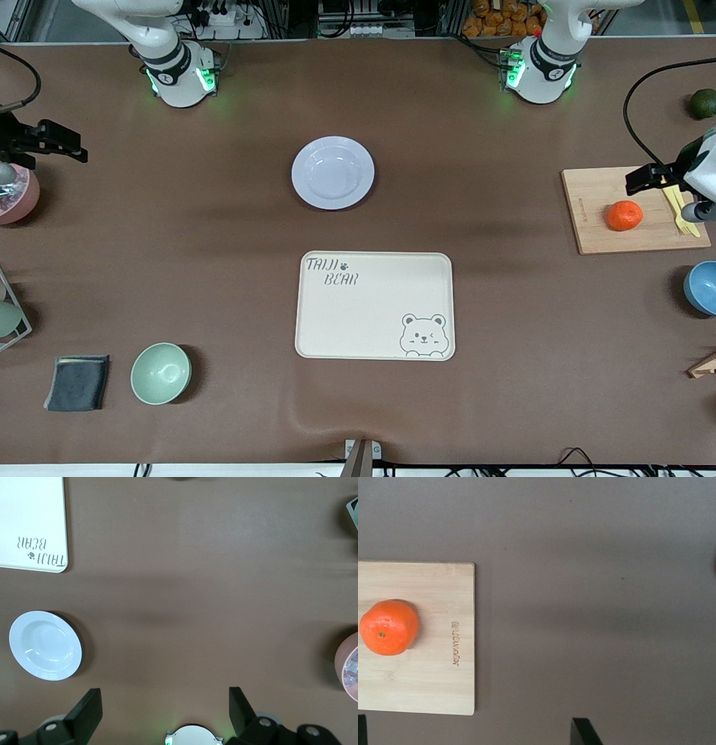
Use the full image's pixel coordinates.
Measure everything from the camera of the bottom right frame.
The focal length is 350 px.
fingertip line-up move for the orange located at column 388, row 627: left: 122 mm and up: 10 mm
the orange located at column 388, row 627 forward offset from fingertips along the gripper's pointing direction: 283 mm
